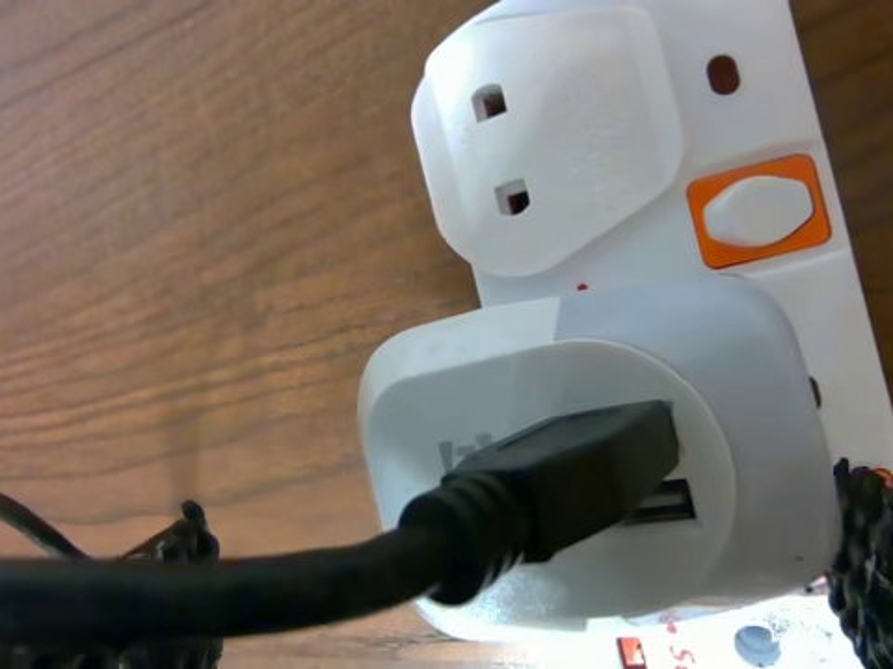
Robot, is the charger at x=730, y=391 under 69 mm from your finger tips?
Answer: yes
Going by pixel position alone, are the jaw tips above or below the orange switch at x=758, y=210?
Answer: below
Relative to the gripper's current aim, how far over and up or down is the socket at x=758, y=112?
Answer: right 43 mm, up 63 mm
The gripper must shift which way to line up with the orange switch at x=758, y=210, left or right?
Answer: right
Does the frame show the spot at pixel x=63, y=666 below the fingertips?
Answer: yes
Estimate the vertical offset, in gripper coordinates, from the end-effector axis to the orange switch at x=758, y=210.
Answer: up 48 mm
